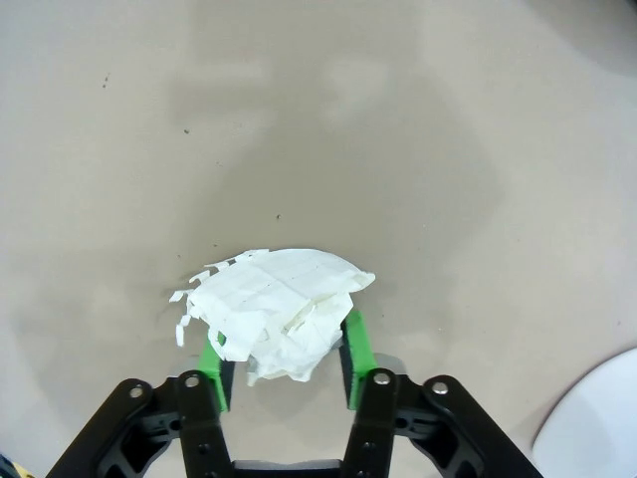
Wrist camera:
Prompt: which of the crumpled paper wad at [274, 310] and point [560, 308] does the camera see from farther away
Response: point [560, 308]

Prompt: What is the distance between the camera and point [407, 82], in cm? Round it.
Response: 11 centimetres

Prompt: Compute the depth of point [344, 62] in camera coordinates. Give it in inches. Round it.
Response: 4 inches

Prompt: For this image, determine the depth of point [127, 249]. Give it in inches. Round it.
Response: 5 inches

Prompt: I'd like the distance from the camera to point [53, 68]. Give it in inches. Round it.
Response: 4 inches

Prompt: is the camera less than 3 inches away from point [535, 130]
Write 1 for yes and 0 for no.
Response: 0

